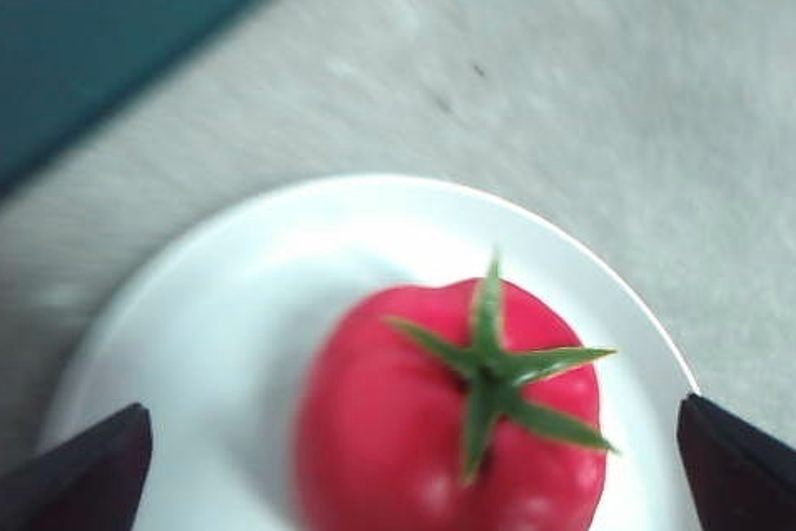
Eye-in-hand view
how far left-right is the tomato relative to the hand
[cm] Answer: right by 0.6 cm
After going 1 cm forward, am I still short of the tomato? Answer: yes
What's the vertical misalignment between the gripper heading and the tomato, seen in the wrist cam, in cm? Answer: down by 2.9 cm
